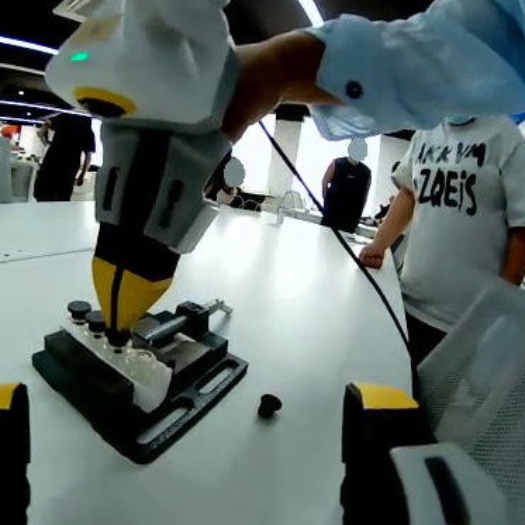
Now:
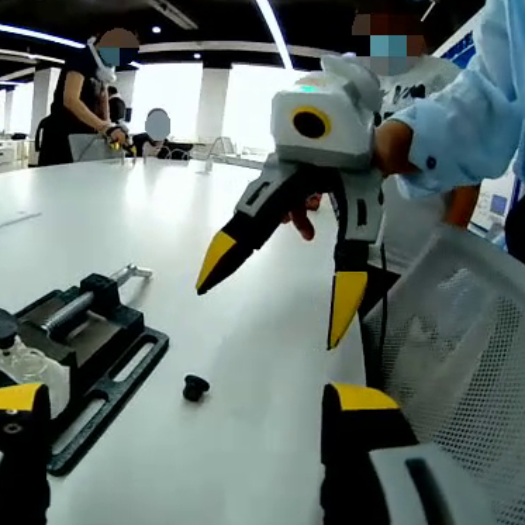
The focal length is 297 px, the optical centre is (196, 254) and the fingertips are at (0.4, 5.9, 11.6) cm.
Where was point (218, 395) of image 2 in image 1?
[287, 415]
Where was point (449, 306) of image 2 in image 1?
[488, 356]
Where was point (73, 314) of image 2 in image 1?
[170, 332]
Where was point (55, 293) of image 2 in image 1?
[148, 314]
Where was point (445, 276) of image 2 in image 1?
[486, 328]
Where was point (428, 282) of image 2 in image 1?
[472, 335]
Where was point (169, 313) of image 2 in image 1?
[246, 345]
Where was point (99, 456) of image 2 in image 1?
[177, 453]
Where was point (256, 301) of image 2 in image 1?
[324, 341]
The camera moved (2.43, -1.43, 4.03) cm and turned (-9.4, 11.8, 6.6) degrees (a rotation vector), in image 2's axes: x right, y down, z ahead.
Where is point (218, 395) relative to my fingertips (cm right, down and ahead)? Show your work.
Match in image 1: (287, 415)
Lens distortion: too large to triangulate
Depth by eye ≈ 19.5 cm
Right of the camera ≈ 1.6 cm
Down from the camera ≈ 10.1 cm
Offset = (right, down, depth) - fingertips = (1.6, 10.1, 19.5) - (0.4, 5.9, 11.6) = (1.2, 4.2, 7.9) cm
Between the fingers? no
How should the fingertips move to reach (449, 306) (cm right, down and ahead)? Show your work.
Match in image 1: (488, 356)
Lens distortion: too large to triangulate
Depth by eye ≈ 19.6 cm
Right of the camera ≈ 23.3 cm
Down from the camera ≈ 4.8 cm
Offset = (right, down, depth) - fingertips = (23.3, 4.8, 19.6) - (0.4, 5.9, 11.6) = (22.9, -1.1, 8.0) cm
Between the fingers? no
